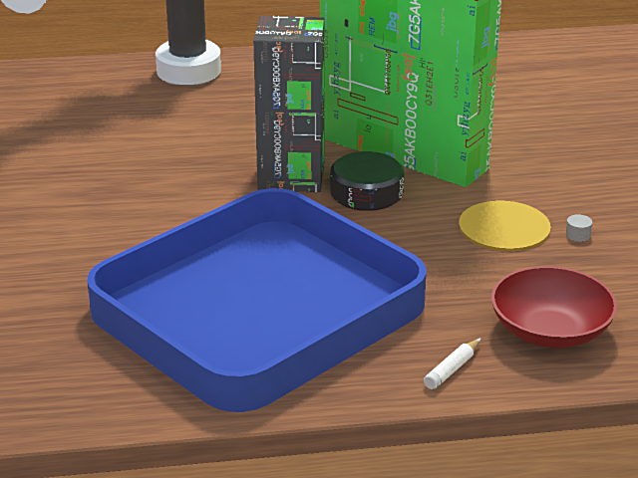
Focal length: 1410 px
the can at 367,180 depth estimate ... 1.59 m
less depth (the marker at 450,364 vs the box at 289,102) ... the marker
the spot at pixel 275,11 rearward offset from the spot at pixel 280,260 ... 2.80 m
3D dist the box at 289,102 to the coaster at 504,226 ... 0.28 m
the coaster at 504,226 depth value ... 1.57 m
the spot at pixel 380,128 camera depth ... 1.69 m
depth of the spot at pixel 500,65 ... 1.93 m
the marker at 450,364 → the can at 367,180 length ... 0.32 m
